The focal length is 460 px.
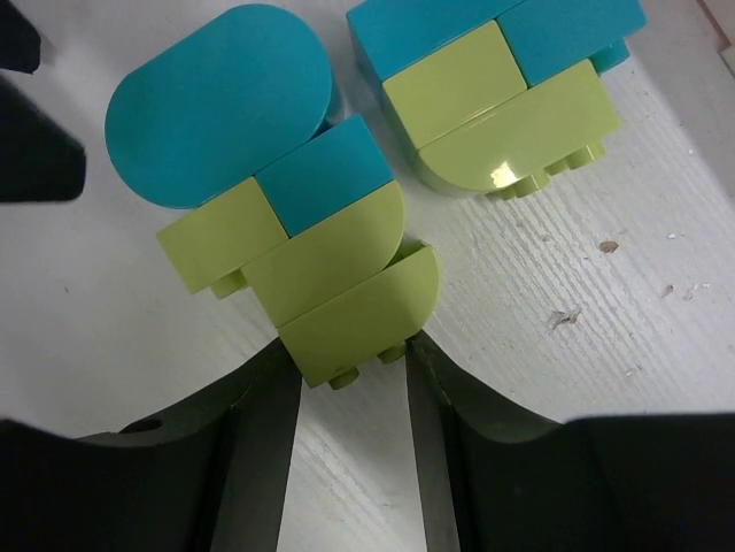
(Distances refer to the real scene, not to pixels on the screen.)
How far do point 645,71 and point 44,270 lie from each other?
8.17 inches

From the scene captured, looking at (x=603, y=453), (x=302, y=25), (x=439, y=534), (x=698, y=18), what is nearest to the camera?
(x=603, y=453)

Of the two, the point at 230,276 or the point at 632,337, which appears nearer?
the point at 230,276

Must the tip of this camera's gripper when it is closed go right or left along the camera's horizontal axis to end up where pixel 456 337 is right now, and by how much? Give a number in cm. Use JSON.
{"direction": "right", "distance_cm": 3.4}

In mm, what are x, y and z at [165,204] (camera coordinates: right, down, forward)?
(-53, -20, 118)

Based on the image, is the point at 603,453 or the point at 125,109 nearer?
the point at 603,453

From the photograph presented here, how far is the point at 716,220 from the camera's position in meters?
0.142

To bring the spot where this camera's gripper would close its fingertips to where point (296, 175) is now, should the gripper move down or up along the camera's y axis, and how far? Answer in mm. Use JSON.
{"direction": "up", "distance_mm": 46}

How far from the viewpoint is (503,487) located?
0.050 m

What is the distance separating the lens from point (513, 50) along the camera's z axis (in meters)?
0.110

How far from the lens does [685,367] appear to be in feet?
0.489

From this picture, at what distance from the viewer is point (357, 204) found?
11.6 centimetres

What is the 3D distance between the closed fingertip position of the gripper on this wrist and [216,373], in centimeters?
5.1

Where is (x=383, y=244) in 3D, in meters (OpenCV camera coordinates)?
(0.003, -0.009, 0.117)

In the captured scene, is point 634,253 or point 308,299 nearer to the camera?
point 308,299

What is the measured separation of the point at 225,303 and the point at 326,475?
7.0cm

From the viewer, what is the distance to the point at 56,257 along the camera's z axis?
15.5 cm

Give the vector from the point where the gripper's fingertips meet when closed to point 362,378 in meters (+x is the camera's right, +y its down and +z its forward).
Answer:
(0.003, 0.015, 0.006)

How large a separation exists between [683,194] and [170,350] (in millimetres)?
177

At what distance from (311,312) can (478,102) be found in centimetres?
6.8

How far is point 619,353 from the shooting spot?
0.491ft

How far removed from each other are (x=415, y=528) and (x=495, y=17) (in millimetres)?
162

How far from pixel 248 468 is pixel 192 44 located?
0.101 metres

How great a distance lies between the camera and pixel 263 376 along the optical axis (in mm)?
101

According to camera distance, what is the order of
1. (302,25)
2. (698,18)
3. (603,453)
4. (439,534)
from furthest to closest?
(698,18), (302,25), (439,534), (603,453)

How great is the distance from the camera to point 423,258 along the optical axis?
11.7 cm

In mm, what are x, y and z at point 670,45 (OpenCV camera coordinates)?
(91, -71, 136)
